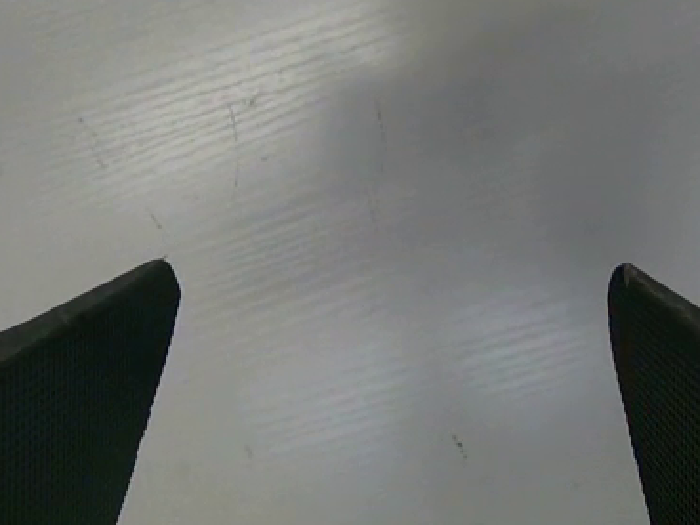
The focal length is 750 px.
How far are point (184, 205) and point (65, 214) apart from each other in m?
0.046

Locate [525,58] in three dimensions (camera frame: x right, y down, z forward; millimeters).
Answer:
(63, -73, 259)

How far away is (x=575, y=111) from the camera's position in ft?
0.862

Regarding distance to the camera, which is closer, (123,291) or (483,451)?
(123,291)

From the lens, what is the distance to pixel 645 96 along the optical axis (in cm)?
25.9

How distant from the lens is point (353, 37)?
26.2cm

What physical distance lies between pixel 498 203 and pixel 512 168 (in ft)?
0.045

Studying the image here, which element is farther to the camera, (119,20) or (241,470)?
(241,470)

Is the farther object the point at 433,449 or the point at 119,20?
the point at 433,449

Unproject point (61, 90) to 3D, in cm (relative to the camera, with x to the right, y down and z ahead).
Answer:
(-10.5, -6.3, 27.8)

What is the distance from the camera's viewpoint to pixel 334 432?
1.018 ft

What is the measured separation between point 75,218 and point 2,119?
44mm

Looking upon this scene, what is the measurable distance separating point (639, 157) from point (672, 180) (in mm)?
15

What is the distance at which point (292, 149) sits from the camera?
0.277 m

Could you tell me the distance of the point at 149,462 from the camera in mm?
321

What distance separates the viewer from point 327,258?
0.288 metres

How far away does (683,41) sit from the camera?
25.1 centimetres

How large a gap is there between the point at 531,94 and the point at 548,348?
0.099 metres

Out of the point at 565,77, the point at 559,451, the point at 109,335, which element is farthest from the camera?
the point at 559,451

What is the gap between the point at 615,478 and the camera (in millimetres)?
306

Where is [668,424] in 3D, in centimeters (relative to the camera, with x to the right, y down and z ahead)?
(4.8, 2.4, 11.1)

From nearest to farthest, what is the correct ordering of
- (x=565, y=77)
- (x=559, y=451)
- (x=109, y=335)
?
1. (x=109, y=335)
2. (x=565, y=77)
3. (x=559, y=451)

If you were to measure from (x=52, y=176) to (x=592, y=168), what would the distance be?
201 mm
